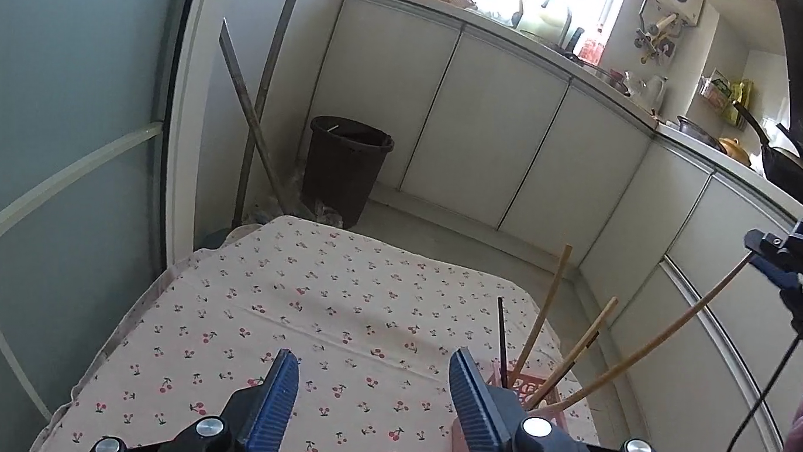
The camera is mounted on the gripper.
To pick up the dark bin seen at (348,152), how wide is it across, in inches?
Roughly 8.5 inches
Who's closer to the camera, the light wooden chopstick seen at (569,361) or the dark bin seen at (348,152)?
The light wooden chopstick
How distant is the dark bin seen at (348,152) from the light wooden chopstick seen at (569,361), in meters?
Roughly 0.812 meters
